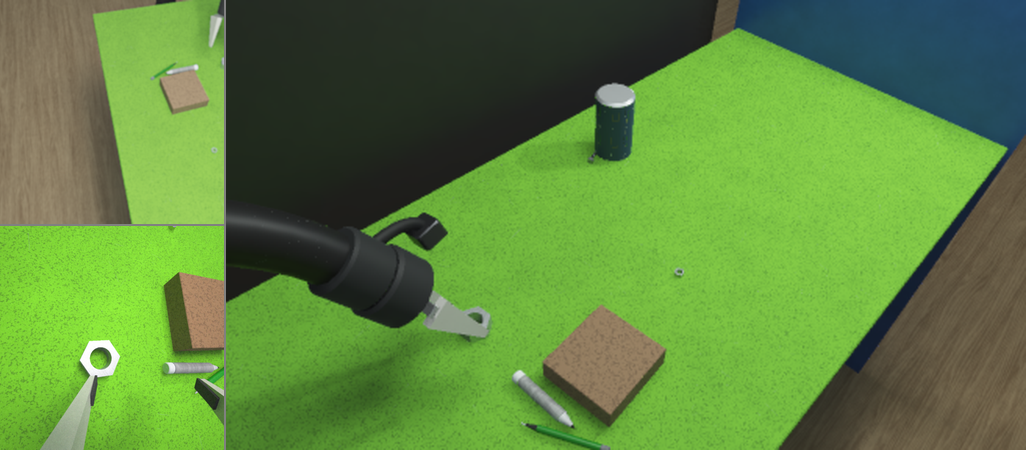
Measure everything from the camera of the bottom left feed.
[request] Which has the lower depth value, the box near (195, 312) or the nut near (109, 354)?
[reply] The nut.
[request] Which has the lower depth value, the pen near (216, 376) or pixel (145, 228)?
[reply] The pen near (216, 376).
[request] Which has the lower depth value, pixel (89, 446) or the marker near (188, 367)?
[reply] Pixel (89, 446).
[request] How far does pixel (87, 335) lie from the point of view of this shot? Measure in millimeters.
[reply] 161 millimeters.
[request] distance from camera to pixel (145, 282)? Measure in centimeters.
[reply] 20.6 centimeters.
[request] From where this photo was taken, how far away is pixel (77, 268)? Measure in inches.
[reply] 6.9 inches.
